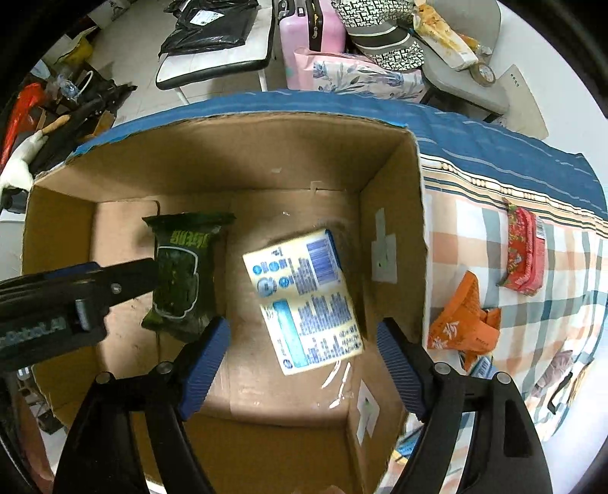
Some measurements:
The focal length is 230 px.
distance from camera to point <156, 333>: 20 centimeters
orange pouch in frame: yes
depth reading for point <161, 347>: 20 centimeters
